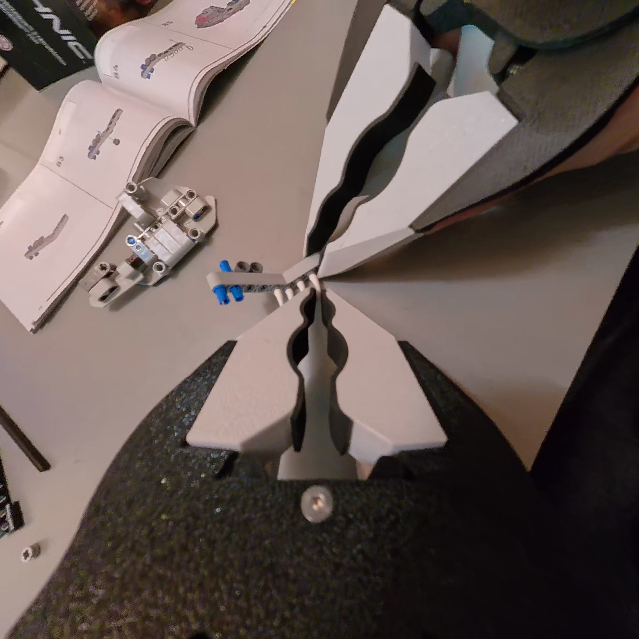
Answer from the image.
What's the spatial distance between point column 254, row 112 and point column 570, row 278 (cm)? around 23.1 centimetres
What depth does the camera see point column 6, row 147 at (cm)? around 26.0 centimetres
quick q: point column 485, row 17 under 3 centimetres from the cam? no
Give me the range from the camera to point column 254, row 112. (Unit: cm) around 20.3 centimetres
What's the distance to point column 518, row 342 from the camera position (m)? around 0.129 metres
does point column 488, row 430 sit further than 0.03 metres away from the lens yes
